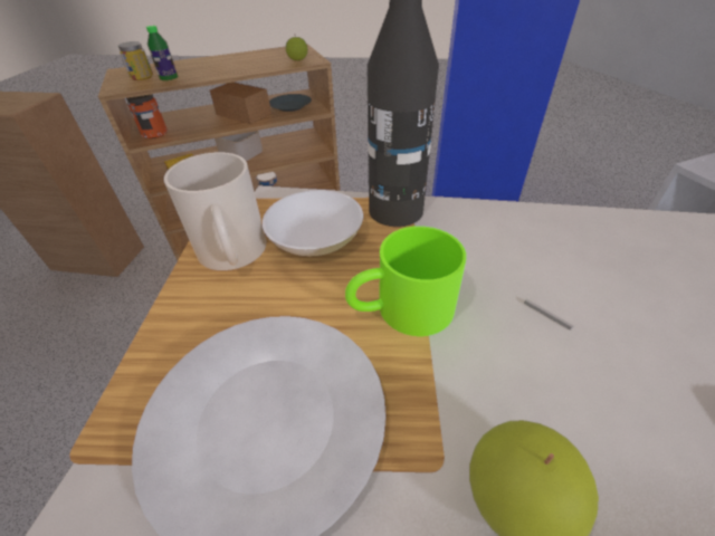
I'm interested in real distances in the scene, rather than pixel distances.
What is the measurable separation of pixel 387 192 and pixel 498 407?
0.888 feet

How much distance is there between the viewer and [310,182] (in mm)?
1676

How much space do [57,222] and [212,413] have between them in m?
1.723

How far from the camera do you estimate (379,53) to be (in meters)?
0.377

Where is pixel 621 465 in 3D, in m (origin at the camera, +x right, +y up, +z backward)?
(0.196, -0.146, -0.281)

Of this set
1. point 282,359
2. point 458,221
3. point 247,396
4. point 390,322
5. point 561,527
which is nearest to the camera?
point 561,527

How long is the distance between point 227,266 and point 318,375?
18.8cm

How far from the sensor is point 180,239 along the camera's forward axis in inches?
65.68

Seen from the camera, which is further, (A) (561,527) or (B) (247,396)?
(B) (247,396)

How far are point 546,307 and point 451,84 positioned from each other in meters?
1.349

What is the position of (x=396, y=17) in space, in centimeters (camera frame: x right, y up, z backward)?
(3.6, 23.7, -35.8)

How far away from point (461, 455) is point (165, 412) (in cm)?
23.8

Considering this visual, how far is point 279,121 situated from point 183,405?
1221 mm

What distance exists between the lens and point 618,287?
0.410 m

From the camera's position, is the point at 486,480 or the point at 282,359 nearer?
the point at 486,480

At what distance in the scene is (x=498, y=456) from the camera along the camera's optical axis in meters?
0.230

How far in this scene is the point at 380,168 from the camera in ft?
1.476

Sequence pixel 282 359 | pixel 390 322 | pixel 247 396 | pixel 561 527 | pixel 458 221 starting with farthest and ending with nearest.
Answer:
pixel 458 221 → pixel 390 322 → pixel 282 359 → pixel 247 396 → pixel 561 527

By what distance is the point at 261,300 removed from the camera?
41.1 centimetres

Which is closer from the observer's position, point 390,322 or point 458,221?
point 390,322

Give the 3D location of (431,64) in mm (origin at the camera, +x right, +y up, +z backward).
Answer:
(74, 204, -378)

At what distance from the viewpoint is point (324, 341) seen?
0.354 m

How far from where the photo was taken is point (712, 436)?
29.4cm
